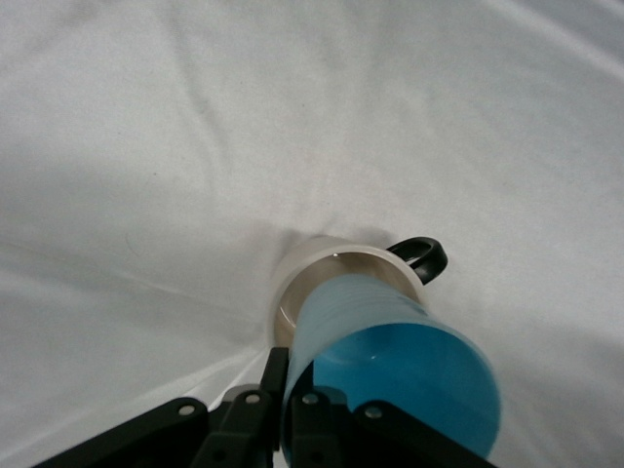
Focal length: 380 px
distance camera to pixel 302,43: 27.5 centimeters
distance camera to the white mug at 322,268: 27.2 centimeters
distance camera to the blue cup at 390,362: 19.7 centimeters
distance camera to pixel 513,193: 30.7 centimeters
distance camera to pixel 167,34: 26.2 centimeters
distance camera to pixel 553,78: 30.1 centimeters
